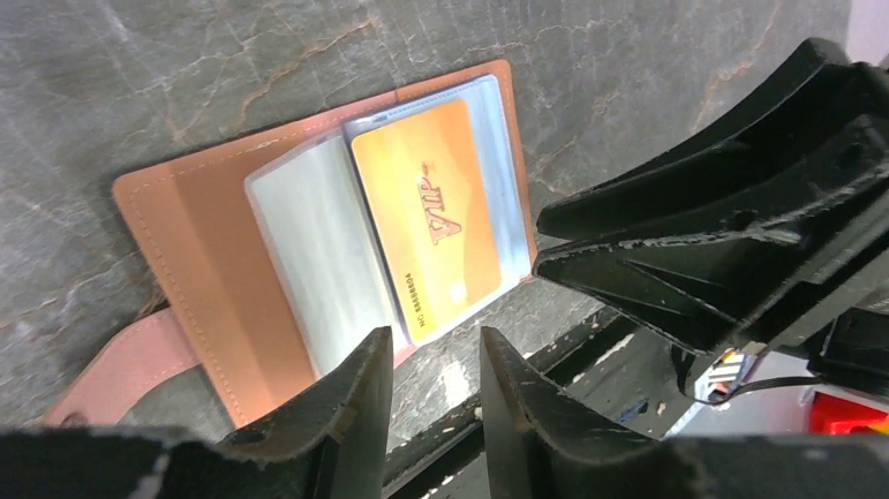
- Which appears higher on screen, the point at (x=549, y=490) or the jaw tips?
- The jaw tips.
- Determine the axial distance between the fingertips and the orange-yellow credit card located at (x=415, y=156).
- About 7.5 cm.
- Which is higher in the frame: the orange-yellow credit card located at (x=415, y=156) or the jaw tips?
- The orange-yellow credit card located at (x=415, y=156).
